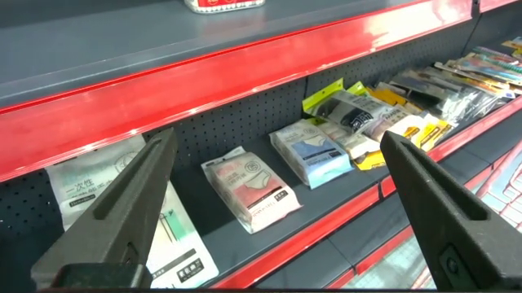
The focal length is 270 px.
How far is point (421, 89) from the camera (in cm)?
84.2
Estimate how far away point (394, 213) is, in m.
1.011
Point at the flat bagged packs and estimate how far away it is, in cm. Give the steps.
Position in the image: (249, 189)
Opposite edges: (227, 206), (274, 171)
Size in pixels = √((274 − 227)² + (206 − 171)²) = 59 px
Actual size ≈ 13.0 cm
Depth = focal length × actual size ÷ size in pixels = 270 × 13.0 ÷ 59 = 59.5 cm
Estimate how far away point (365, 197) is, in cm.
63.9
